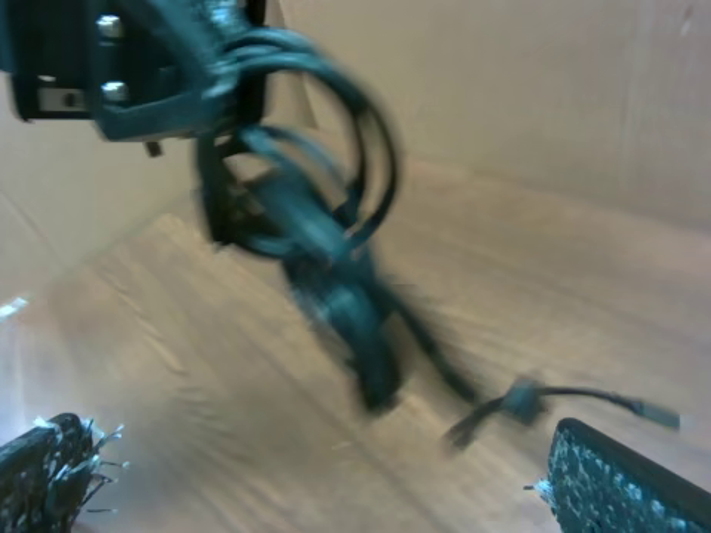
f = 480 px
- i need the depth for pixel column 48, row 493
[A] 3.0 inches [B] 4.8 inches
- A
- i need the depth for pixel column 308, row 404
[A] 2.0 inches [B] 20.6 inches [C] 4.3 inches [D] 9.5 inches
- B
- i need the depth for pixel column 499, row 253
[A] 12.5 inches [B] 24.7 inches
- B
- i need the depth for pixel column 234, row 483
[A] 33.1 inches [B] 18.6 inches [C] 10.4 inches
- B
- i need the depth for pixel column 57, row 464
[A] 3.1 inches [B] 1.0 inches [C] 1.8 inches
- A
